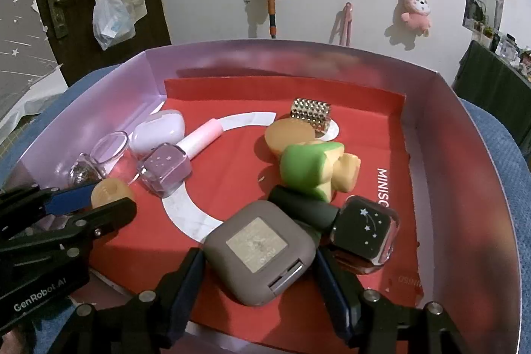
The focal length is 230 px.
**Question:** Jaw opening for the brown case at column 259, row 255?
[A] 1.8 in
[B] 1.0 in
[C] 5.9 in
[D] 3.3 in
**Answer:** A

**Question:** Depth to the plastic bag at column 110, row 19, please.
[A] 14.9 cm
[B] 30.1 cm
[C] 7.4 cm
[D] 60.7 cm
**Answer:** D

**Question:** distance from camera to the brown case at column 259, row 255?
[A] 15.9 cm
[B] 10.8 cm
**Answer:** B

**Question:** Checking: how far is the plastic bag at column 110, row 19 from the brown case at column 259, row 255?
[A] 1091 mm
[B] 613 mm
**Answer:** A

